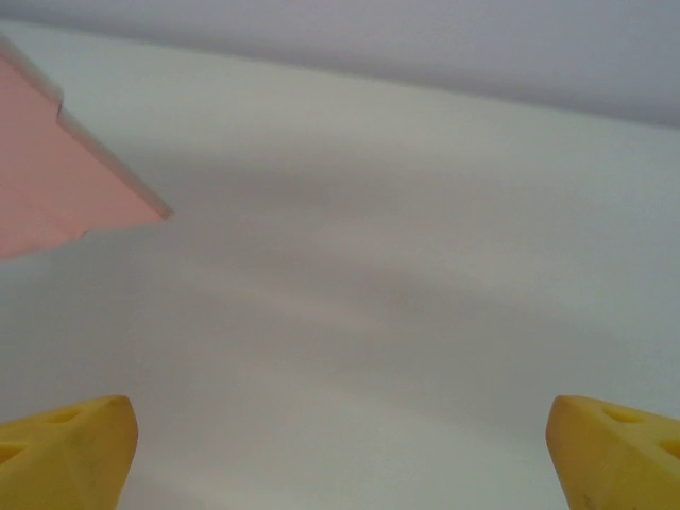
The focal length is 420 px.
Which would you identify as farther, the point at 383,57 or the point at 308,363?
the point at 383,57

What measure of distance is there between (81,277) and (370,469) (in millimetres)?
280

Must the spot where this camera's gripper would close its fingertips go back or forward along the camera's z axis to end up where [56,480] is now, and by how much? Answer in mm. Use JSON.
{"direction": "back", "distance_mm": 25}

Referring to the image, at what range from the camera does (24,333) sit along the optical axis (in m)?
0.32

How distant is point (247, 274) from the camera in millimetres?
347

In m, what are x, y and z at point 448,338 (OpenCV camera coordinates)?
(0.079, 0.063, 0.309)

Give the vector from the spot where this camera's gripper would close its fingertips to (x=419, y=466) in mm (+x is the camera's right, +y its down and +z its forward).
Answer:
(48, 99, 168)

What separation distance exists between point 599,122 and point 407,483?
0.40 metres

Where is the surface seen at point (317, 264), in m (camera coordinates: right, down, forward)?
(-0.021, 0.008, 0.350)

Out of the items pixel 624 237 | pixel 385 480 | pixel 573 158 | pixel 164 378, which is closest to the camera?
pixel 385 480

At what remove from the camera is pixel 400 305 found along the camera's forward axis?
0.33 m

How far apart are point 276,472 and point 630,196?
1.243 feet

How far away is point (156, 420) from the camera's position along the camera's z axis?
28.3 cm

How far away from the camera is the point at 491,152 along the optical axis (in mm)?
415

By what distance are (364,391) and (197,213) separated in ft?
0.73

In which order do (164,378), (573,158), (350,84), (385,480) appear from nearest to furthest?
(385,480)
(164,378)
(573,158)
(350,84)

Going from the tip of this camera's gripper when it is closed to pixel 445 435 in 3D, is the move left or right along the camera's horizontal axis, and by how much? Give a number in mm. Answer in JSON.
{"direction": "right", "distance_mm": 67}

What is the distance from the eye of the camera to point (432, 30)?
1.503 feet

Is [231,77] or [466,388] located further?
[231,77]

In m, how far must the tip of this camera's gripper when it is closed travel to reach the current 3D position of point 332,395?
0.20

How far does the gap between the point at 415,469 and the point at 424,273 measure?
0.15 meters

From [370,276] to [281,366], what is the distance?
0.329 feet

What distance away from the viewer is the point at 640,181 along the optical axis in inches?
15.18

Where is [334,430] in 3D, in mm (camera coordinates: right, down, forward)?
(-5, 118, 276)

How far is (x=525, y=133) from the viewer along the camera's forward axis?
429 millimetres

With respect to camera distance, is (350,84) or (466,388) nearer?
(466,388)

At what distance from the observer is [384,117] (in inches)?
17.81
